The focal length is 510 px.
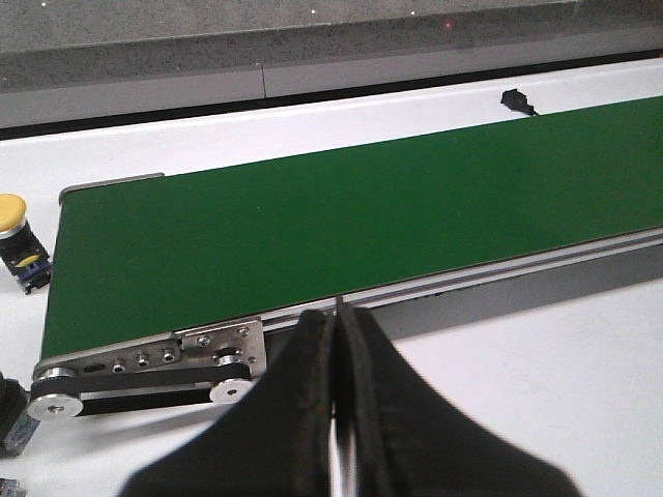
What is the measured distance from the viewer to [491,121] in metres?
0.580

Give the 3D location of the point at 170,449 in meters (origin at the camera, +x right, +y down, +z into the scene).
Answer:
(-0.103, 0.143, 0.326)

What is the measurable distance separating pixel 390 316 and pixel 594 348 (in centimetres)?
15.0

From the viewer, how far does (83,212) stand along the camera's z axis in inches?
14.89

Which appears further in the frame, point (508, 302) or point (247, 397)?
point (508, 302)

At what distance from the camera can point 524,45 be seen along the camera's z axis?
2.041 ft

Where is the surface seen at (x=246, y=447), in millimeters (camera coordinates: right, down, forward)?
(-11, 28, 64)

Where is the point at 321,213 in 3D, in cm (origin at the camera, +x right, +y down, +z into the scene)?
(-0.8, -0.9, 37.9)

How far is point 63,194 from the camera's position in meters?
0.393

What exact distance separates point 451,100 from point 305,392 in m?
0.574

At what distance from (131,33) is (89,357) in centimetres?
35.3

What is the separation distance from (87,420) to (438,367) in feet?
0.792

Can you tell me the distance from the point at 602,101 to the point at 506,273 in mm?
371

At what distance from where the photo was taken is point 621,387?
0.357m

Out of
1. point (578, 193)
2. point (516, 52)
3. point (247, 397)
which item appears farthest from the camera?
point (516, 52)

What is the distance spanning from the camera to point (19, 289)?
416 mm

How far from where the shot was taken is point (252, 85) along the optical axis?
575mm

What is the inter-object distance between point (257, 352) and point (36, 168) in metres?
0.336

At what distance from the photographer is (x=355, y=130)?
0.564 meters

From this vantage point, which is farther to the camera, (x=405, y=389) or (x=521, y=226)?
(x=521, y=226)

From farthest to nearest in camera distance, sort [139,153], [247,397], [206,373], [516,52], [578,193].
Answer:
[516,52]
[139,153]
[578,193]
[206,373]
[247,397]

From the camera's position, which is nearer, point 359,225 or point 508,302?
point 359,225

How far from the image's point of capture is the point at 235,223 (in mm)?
372
